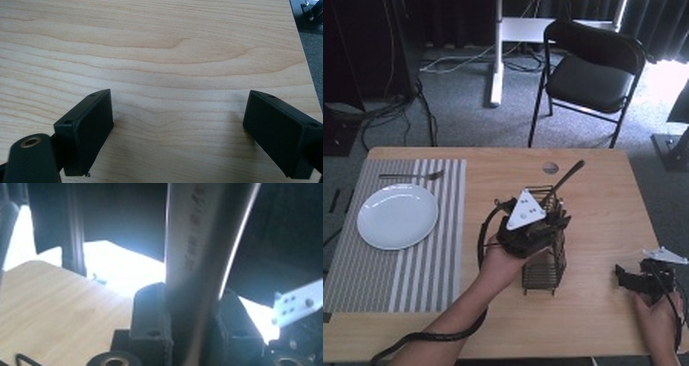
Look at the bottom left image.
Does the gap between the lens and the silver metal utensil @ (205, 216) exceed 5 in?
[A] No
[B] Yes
[A] No
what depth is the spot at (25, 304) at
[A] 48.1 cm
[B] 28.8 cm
[A] 48.1 cm
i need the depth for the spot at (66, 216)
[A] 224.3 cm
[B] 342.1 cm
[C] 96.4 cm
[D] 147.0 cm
[D] 147.0 cm
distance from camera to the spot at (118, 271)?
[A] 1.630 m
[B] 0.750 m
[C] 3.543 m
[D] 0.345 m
[A] 1.630 m
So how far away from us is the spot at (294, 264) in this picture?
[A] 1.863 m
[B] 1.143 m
[B] 1.143 m
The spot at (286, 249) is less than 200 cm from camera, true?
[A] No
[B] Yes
[B] Yes
